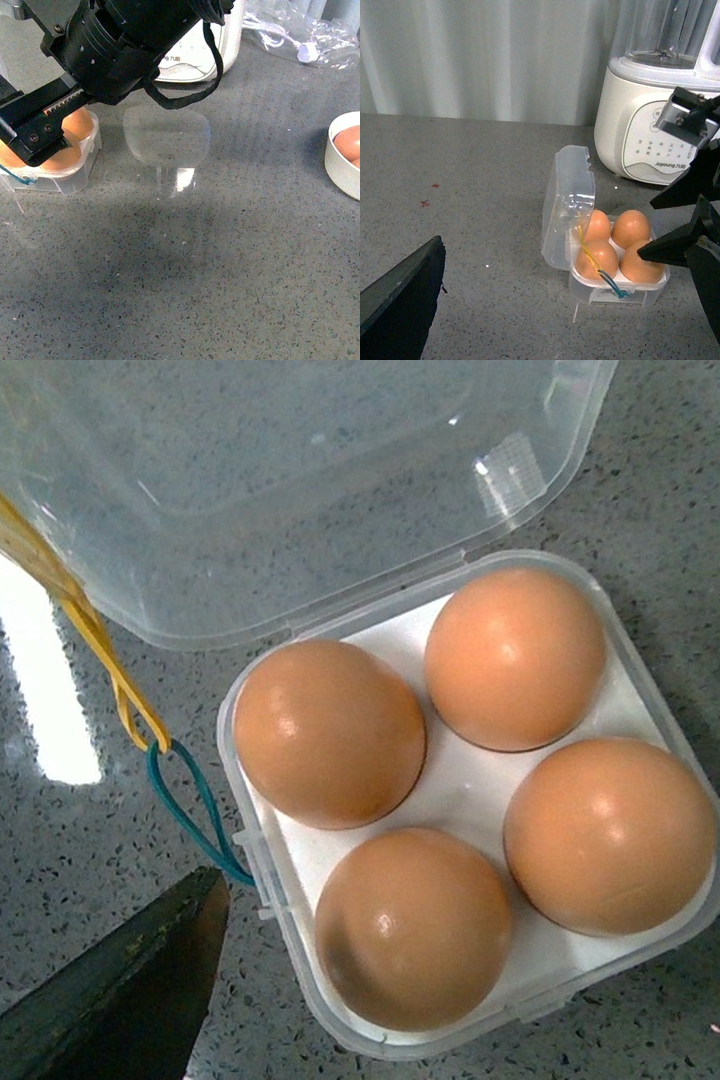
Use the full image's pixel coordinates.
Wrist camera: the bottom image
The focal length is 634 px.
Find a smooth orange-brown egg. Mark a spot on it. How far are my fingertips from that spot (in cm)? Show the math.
Where the fingertips would meet: at (470, 888), depth ≈ 10.0 cm
Smooth orange-brown egg: at (413, 927), depth ≈ 11.8 cm
Forward = object depth - fingertip depth = 11.8 - 10.0 = 1.8 cm
Right of the fingertips ≈ -0.9 cm
Down from the fingertips ≈ 1.1 cm
Distance = √(forward² + right² + down²) = √(1.8² + (-0.9)² + 1.1²) = 2.3 cm
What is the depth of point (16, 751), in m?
0.200
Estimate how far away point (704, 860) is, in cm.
12.2
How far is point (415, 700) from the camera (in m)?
0.149
